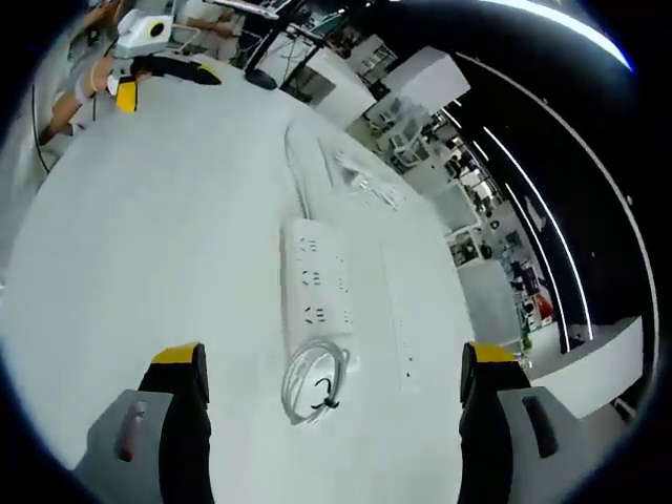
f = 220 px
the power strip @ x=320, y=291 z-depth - 26 cm
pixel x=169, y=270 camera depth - 17 cm
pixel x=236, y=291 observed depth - 22 cm
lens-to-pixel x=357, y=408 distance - 24 cm
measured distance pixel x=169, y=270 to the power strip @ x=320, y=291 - 17 cm
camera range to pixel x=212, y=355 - 17 cm
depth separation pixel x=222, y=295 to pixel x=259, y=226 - 7 cm
